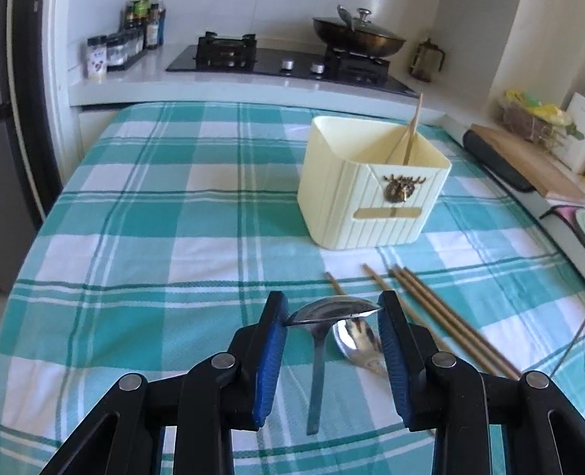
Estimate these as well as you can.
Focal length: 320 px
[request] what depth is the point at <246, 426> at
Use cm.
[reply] about 6.6 centimetres
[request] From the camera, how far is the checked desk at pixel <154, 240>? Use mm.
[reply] about 360 millimetres
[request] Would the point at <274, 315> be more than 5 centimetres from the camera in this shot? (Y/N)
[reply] Y
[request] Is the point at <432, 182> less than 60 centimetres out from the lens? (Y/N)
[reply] Y
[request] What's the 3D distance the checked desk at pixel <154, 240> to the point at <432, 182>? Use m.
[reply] about 0.341 metres
